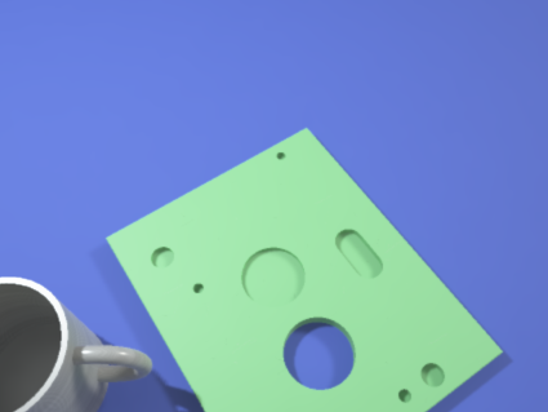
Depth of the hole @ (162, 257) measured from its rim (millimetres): 5
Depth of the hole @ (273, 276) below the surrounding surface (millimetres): 4
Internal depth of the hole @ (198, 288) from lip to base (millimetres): 6
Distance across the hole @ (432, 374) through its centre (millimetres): 15
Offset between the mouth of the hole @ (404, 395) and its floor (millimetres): 6
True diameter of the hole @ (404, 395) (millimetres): 8
